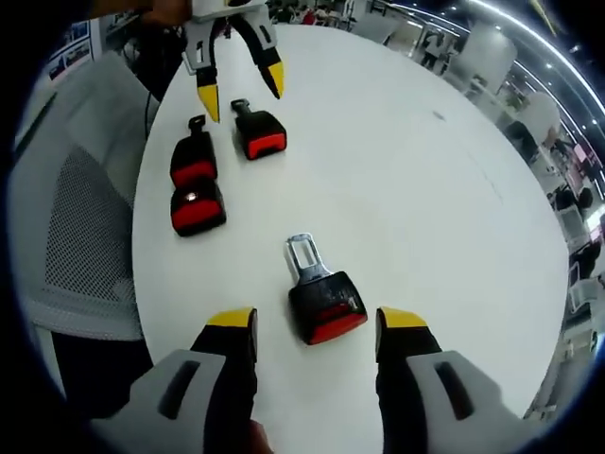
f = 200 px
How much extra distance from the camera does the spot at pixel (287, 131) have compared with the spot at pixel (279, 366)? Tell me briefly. Roughly 14.8 cm.
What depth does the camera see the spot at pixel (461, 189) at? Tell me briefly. Roughly 28.4 cm.
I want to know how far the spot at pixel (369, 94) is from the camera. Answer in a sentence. I'd estimate 41.4 cm.
